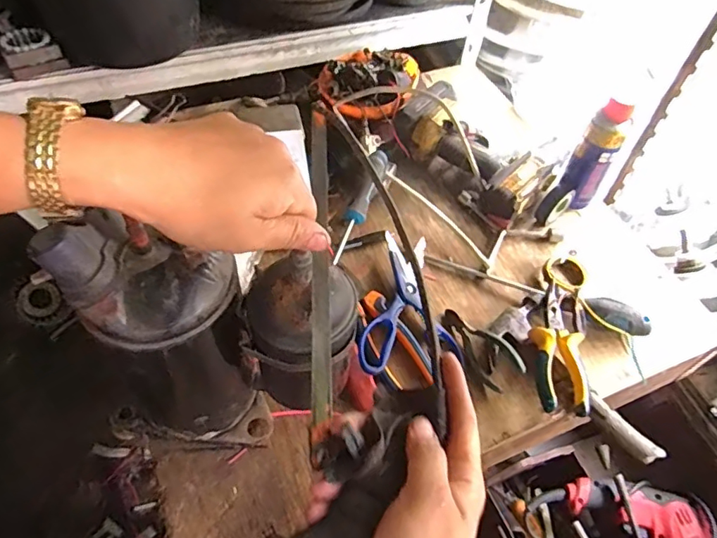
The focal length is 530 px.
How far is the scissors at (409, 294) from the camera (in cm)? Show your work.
Edge pixels: (387, 231), (460, 357)
Physical span parallel to the image plane ≈ 17.2 cm
Span in pixels = √((460 - 387)² + (357 - 231)²) = 146 px
Distance = focal length · physical span / span in pixels = 530 · 17.2 / 146 = 62.4 cm
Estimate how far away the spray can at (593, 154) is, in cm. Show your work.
Edge pixels: (628, 103), (569, 209)
Physical span parallel to the image plane ≈ 15.7 cm
Span in pixels = √((628 - 569)² + (209 - 103)²) = 121 px
Distance = focal length · physical span / span in pixels = 530 · 15.7 / 121 = 68.8 cm
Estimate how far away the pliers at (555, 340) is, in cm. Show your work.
Edge pixels: (564, 290), (575, 413)
Physical span parallel to the image plane ≈ 13.5 cm
Span in pixels = √((575 - 564)² + (413 - 290)²) = 123 px
Distance = focal length · physical span / span in pixels = 530 · 13.5 / 123 = 58.2 cm
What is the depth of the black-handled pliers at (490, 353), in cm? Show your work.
Edge pixels: (440, 316), (502, 392)
Physical span parallel to the image plane ≈ 11.0 cm
Span in pixels = √((502 - 440)² + (392 - 316)²) = 98 px
Distance = focal length · physical span / span in pixels = 530 · 11.0 / 98 = 59.5 cm
